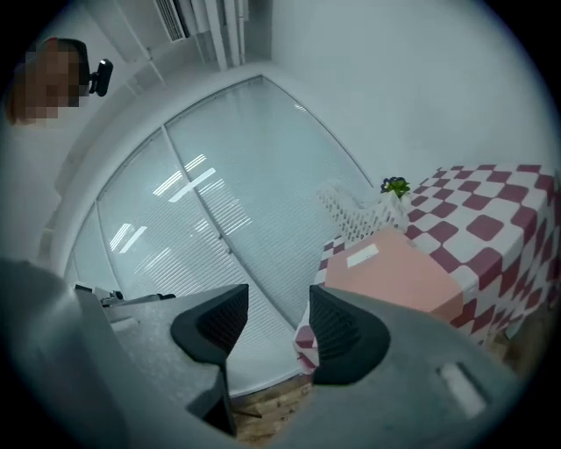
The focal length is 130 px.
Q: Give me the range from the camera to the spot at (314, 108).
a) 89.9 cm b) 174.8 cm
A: a
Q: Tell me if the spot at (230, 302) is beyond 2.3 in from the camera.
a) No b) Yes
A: b
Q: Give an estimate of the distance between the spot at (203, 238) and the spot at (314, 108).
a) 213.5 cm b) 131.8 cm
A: b
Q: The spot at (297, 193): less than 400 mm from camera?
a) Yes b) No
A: b
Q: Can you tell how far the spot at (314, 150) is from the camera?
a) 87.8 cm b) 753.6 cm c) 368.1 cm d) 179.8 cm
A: a
